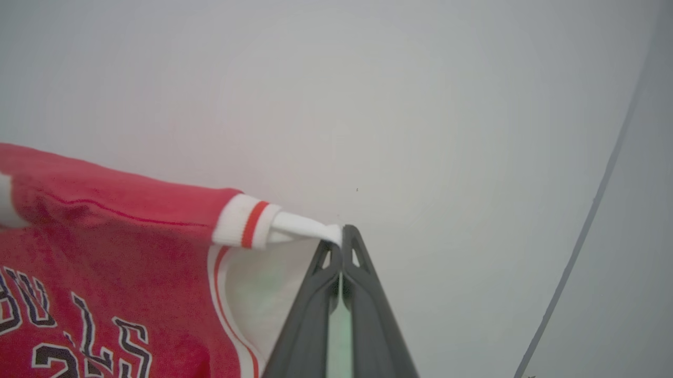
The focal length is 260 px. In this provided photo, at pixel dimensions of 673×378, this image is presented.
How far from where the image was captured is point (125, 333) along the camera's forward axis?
0.199 m

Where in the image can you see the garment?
(105,247)

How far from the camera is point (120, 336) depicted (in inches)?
7.87
